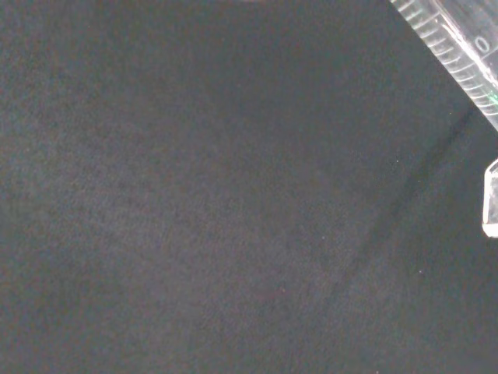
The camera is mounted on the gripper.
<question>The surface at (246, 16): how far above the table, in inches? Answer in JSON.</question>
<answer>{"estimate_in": 0.0}</answer>
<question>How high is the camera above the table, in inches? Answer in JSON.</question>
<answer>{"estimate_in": 11.2}</answer>
